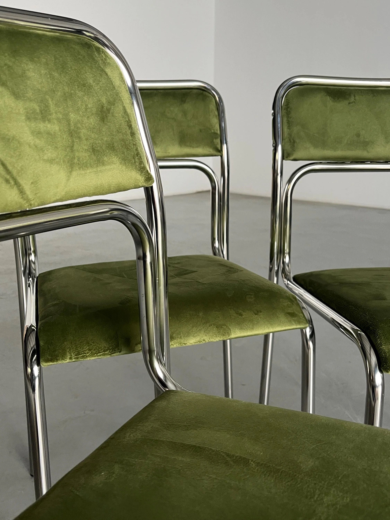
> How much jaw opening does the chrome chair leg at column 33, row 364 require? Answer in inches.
0.9 inches
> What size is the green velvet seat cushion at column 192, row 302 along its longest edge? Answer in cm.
39.8 centimetres
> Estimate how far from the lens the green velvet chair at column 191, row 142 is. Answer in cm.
166.9 centimetres
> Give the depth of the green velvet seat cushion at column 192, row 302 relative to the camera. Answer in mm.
1271 millimetres
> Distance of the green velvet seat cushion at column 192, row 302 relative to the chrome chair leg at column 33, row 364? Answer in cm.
26.2 centimetres
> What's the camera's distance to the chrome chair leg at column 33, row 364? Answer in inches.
46.8 inches
